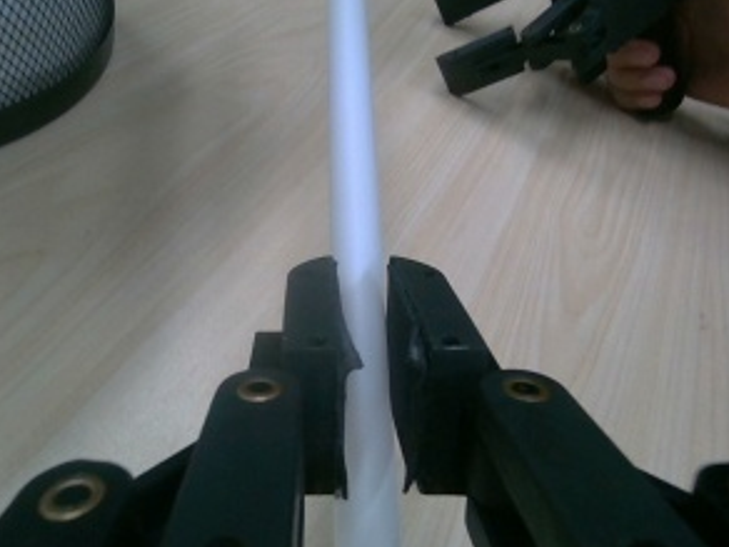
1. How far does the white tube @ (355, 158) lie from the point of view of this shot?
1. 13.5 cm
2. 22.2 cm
1.
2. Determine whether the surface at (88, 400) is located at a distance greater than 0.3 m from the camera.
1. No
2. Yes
1.
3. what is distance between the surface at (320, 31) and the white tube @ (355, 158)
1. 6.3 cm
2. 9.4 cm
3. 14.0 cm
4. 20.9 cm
4.
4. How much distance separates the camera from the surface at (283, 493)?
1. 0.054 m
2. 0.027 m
1.
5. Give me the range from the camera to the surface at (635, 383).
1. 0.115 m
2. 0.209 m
2.
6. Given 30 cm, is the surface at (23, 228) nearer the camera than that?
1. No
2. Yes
2.
